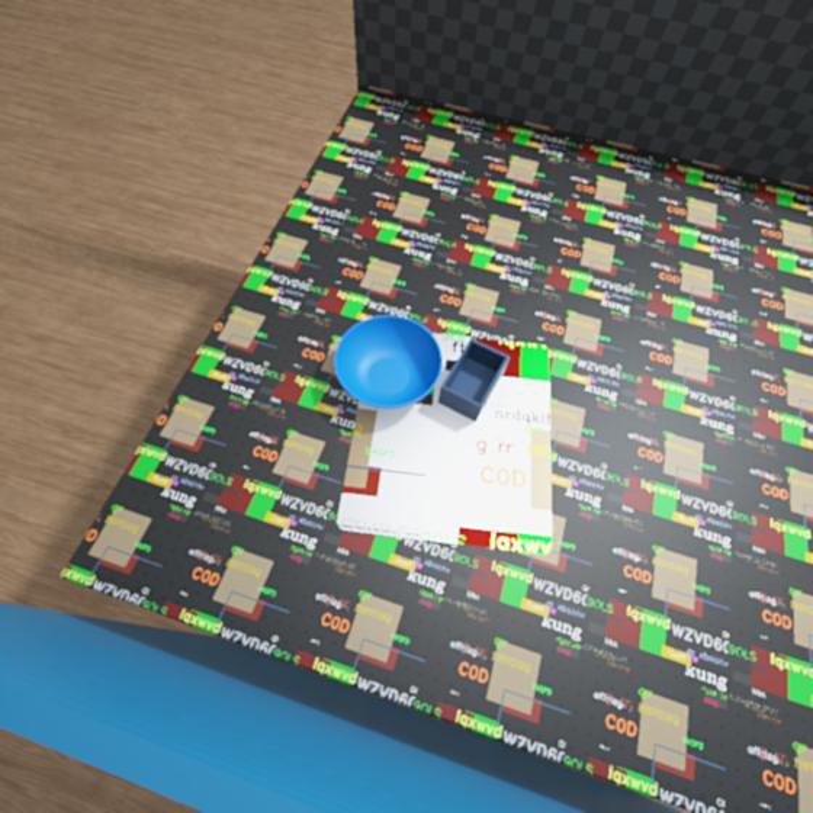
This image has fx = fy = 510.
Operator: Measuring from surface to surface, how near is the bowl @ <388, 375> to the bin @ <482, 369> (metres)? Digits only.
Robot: 0.008
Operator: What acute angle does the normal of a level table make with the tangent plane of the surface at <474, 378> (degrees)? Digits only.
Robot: 90
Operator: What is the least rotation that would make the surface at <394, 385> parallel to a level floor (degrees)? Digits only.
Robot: 1
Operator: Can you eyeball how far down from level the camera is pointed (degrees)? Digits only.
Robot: 63
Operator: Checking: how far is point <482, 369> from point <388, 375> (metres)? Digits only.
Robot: 0.159
